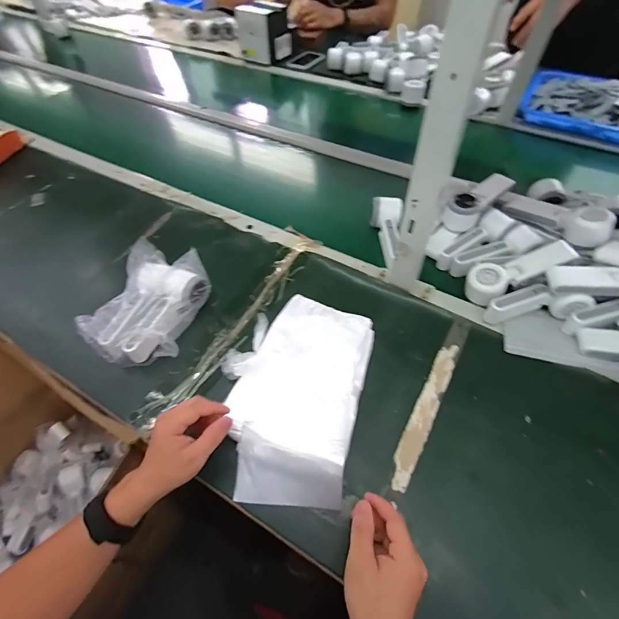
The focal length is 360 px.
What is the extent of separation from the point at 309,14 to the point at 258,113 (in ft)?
3.16

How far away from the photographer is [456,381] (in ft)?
1.71

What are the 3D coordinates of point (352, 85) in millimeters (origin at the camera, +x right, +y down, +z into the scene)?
(140, -723, 1166)

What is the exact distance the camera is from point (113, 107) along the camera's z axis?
1347mm

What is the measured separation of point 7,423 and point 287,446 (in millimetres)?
774

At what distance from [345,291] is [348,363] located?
159 millimetres

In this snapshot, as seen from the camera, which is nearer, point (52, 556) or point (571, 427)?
point (52, 556)

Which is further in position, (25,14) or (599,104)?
(25,14)

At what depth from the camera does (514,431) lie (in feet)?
1.60

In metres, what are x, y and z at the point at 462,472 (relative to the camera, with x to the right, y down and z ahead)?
(0.197, 0.209, 0.465)

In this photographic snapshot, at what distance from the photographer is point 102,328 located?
55.4cm

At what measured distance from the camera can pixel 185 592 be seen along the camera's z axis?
23.71 inches

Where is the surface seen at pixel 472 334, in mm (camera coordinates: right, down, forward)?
(255, 39, 566)

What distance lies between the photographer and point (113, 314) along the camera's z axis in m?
0.56

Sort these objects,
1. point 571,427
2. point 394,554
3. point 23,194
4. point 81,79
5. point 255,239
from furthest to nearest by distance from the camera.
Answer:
point 81,79 > point 23,194 > point 255,239 > point 571,427 > point 394,554

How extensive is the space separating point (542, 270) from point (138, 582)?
84.1 cm

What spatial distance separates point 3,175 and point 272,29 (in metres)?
0.90

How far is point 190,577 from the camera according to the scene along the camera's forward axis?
0.62 meters

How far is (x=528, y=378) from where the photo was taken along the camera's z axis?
20.52 inches

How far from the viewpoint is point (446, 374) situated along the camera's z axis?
0.53 meters

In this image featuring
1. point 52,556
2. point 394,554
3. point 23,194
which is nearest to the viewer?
point 394,554

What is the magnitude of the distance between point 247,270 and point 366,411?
334mm

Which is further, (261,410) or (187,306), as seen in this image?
(187,306)
